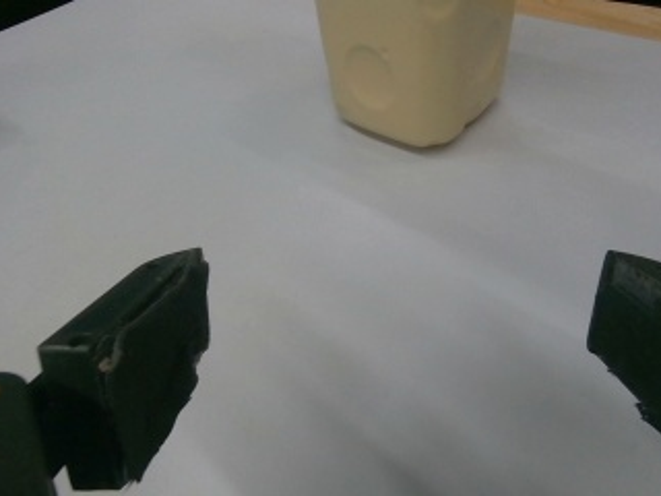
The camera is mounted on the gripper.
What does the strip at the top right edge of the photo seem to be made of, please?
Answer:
Wood, by its look
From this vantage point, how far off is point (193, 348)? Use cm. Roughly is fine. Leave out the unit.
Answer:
9
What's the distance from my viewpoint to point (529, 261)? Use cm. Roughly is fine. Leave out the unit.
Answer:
19
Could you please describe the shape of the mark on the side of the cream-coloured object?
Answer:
The mark on its side is round.
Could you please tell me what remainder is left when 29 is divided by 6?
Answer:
A remainder of 5
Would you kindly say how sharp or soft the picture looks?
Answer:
Somewhat soft and slightly blurry
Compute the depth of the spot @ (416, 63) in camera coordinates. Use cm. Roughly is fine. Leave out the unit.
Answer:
20
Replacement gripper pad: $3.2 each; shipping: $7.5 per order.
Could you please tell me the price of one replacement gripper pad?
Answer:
One replacement gripper pad costs $3.2.
